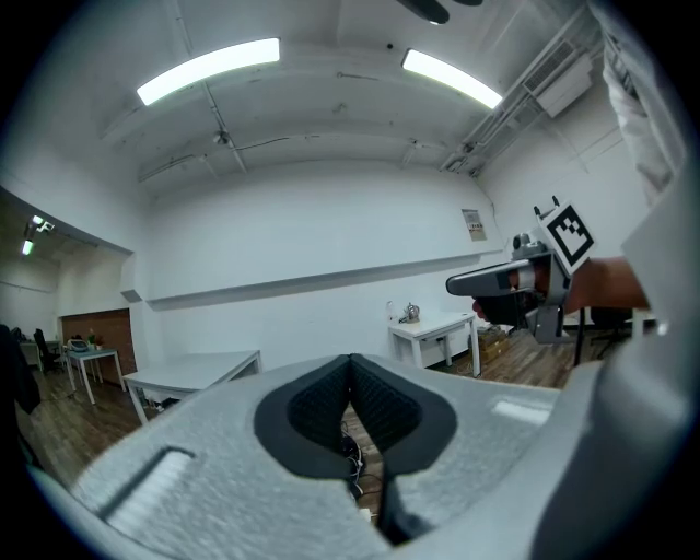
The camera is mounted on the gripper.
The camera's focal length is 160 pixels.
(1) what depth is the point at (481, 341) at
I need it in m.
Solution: Around 1.84m.
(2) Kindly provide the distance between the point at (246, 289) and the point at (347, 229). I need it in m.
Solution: roughly 1.38m
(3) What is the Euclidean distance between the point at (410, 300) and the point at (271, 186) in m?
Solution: Roughly 2.30m in a straight line.
